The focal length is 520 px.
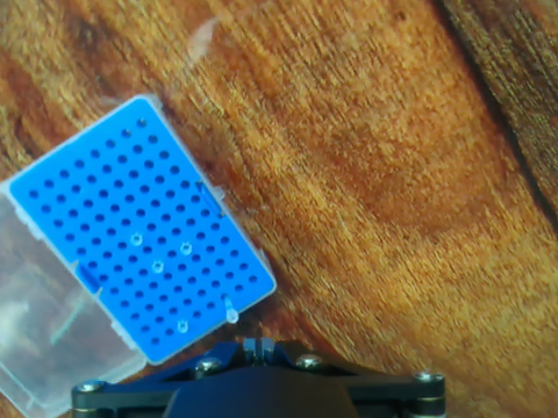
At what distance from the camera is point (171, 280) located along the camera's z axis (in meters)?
0.272

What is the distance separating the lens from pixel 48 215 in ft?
0.837

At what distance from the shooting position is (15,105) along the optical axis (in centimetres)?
27.0

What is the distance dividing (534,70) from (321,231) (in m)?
0.148

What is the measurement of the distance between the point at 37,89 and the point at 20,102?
0.011 metres

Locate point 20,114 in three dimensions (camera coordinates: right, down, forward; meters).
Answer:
(-0.135, -0.049, 0.272)

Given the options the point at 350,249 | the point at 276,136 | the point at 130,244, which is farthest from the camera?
the point at 350,249

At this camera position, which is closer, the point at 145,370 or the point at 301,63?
the point at 301,63

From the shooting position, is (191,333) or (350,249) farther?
(350,249)

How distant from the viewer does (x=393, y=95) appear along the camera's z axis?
290 mm

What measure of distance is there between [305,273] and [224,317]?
60 millimetres

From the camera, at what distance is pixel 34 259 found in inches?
11.48

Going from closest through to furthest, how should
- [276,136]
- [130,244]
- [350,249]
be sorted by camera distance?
[130,244]
[276,136]
[350,249]

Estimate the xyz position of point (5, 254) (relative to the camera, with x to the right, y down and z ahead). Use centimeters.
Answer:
(-15.1, 2.5, 28.9)

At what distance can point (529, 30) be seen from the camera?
11.30 inches

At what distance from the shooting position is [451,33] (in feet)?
0.930

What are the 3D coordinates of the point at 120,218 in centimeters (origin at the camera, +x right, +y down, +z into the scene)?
(-7.9, 0.5, 26.0)

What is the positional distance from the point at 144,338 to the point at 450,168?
0.641 feet

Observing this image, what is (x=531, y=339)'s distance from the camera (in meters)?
0.345

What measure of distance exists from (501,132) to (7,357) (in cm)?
31.4

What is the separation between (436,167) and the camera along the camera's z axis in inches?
11.99

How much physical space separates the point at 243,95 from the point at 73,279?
14.1cm

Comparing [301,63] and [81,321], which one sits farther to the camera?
[81,321]
